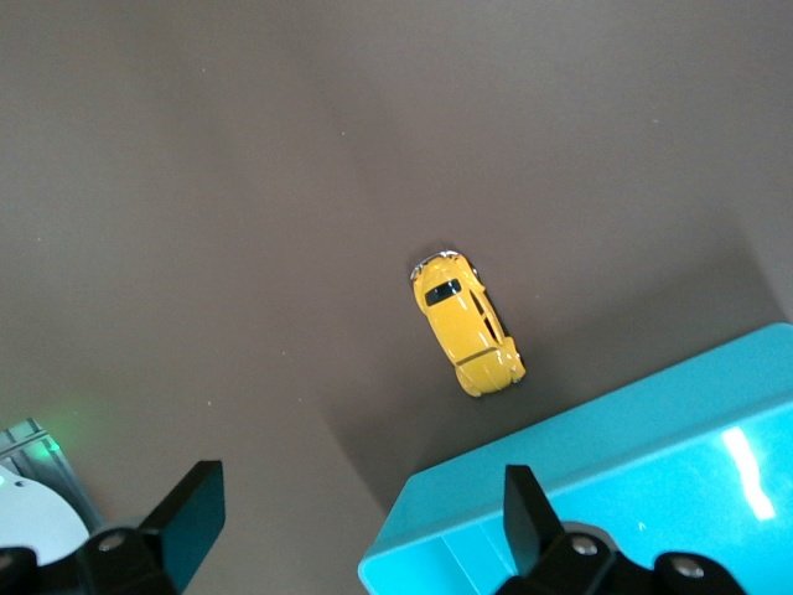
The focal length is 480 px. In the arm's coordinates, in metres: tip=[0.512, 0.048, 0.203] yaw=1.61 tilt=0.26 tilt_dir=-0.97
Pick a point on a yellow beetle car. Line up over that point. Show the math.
Yellow beetle car: pixel (450, 294)
Spot straight below the gripper: (437, 322)
Error right in the picture: about 0.008 m
Error up in the picture: about 0.020 m
Picture right, in the arm's axes = (cos(yaw), sin(yaw)) = (cos(1.61), sin(1.61)) = (-0.039, 0.999)
Picture up, in the arm's axes = (-sin(yaw), cos(yaw)) = (-0.999, -0.039)
Move = error right * picture right + error up * picture up = 0.008 * (-0.039, 0.999) + 0.020 * (-0.999, -0.039) = (-0.020, 0.007) m
Goal = tip + move = (0.512, 0.048) + (-0.020, 0.007) = (0.492, 0.055) m
Distance to move = sqrt((-0.020)^2 + 0.007^2) = 0.021 m
Lined up already (within 0.02 m)? 0.021 >= 0.02, so no
